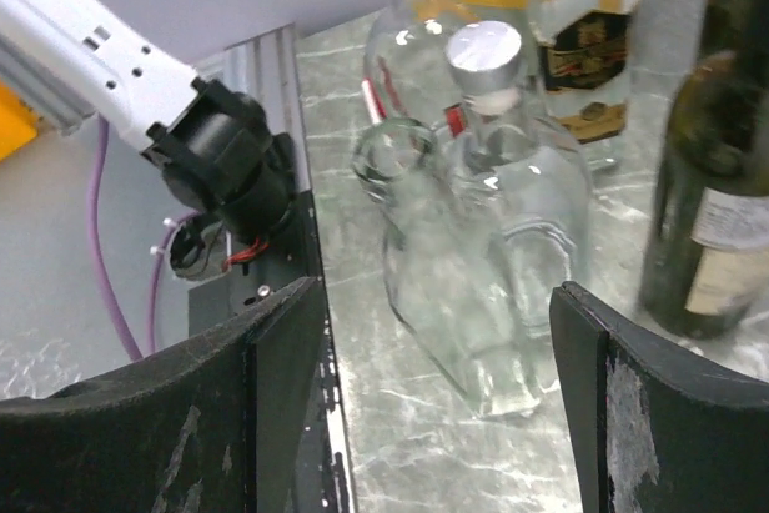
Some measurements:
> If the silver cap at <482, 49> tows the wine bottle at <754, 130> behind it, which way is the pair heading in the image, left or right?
left
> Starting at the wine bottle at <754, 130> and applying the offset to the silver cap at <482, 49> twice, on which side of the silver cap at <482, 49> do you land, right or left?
left
